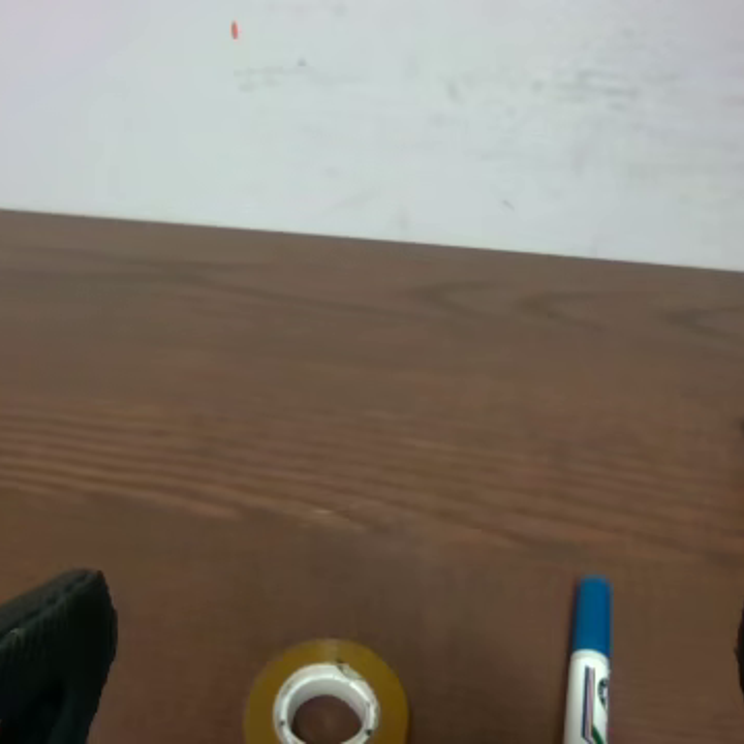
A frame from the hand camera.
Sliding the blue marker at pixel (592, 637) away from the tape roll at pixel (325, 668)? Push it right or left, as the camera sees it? right
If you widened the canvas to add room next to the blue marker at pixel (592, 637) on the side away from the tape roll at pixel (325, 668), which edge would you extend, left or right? right
